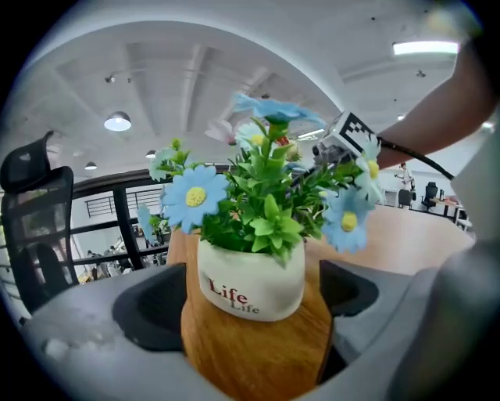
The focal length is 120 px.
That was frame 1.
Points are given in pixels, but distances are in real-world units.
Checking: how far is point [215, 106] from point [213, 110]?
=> approximately 0.19 metres
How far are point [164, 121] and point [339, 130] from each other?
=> approximately 5.71 metres
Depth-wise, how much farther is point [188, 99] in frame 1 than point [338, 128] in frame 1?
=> approximately 2.49 metres
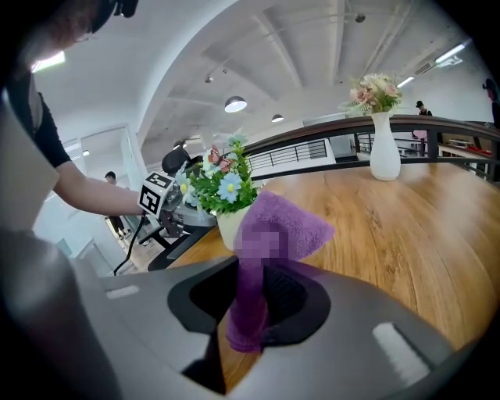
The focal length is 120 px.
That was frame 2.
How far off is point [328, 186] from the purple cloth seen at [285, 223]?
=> approximately 0.33 metres
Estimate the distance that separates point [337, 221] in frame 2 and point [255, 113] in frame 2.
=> approximately 6.47 metres
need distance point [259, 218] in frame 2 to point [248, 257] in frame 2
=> approximately 0.04 metres
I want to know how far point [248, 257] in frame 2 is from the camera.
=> approximately 0.10 metres
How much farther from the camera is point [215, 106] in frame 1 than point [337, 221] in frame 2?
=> 3.08 metres
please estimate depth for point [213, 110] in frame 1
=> approximately 3.43 metres
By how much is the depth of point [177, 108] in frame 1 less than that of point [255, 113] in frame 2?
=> 2.13 metres
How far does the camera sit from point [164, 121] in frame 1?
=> approximately 3.40 metres
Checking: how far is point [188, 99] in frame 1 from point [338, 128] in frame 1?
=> approximately 4.39 metres
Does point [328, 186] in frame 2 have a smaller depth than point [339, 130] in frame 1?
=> no
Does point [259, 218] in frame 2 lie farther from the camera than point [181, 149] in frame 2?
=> no
